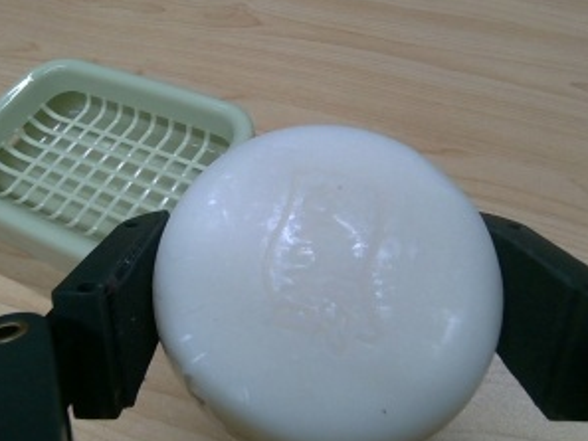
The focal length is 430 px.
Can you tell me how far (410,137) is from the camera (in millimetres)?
206

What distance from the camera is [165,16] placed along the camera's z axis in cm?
27.2

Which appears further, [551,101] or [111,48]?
[111,48]

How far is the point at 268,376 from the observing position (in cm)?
6.6

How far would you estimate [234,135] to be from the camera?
6.67 inches

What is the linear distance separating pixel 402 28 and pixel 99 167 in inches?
7.22

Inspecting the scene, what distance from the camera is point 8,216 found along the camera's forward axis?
0.155 m

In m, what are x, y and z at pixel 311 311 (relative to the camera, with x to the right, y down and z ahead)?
(0.003, 0.015, 0.069)

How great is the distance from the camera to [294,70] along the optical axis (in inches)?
9.31

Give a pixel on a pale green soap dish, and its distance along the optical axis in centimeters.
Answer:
(86,153), 19.0 centimeters

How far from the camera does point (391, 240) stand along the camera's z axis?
2.88 inches

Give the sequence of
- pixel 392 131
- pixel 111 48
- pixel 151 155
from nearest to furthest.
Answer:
pixel 151 155
pixel 392 131
pixel 111 48

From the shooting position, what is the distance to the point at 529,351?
0.076 metres

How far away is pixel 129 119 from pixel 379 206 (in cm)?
16.1

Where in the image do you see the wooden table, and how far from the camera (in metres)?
(497,76), 0.225 metres

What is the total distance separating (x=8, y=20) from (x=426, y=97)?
0.909 ft

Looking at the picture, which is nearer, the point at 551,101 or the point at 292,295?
the point at 292,295

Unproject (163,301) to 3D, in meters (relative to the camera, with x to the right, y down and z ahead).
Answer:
(-0.023, 0.014, 0.074)

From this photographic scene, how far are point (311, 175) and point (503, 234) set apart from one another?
39 mm
